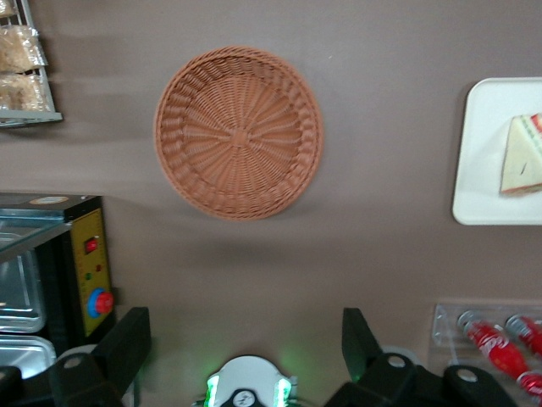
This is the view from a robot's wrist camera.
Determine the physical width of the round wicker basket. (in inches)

It's about 11.4 inches across.

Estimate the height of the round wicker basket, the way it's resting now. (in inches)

I'd say 2.2 inches.

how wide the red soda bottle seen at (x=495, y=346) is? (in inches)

roughly 2.1 inches

